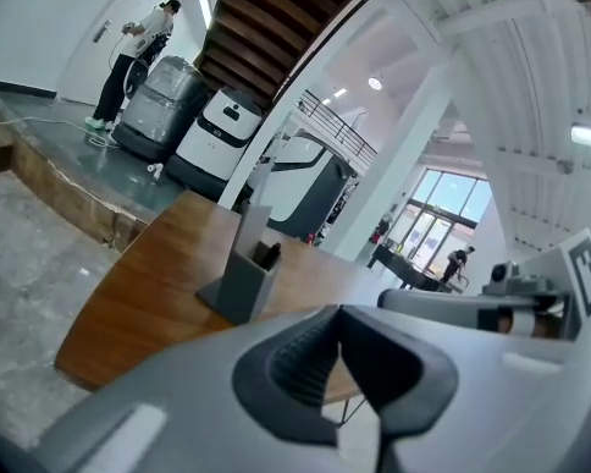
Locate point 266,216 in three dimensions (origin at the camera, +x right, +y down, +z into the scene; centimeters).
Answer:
(-4.6, -3.1, 29.8)

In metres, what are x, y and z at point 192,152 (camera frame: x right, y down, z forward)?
(-1.011, -0.767, 1.593)

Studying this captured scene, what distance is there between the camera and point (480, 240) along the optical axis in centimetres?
389.4

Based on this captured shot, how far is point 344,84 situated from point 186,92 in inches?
238.88

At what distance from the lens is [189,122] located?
1791mm

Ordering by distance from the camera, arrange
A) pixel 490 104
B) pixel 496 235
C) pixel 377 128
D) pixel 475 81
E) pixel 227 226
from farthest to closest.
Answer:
pixel 377 128 > pixel 496 235 > pixel 490 104 > pixel 475 81 > pixel 227 226

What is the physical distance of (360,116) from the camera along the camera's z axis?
19.442 ft

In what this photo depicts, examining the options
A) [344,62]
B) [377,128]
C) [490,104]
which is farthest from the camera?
[377,128]

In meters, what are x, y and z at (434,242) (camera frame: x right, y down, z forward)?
(5.040, 0.346, 5.614)

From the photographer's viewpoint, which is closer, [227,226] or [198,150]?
[227,226]

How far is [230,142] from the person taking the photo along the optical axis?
64.21 inches

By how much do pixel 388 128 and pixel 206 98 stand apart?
22.140ft

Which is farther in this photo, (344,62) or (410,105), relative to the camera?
(344,62)

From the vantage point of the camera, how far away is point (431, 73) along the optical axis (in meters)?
1.021

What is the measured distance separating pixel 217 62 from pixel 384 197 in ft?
9.303

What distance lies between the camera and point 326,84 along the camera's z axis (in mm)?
5302

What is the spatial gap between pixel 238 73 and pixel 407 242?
7551mm

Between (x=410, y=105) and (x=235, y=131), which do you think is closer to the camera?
(x=410, y=105)

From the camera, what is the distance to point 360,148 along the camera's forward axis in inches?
258.10

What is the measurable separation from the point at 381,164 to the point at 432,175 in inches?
299.95

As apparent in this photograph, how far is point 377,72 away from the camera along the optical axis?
14.761 feet

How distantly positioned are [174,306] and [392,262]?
1.664 m

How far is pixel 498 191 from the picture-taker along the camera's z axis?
190.9 cm
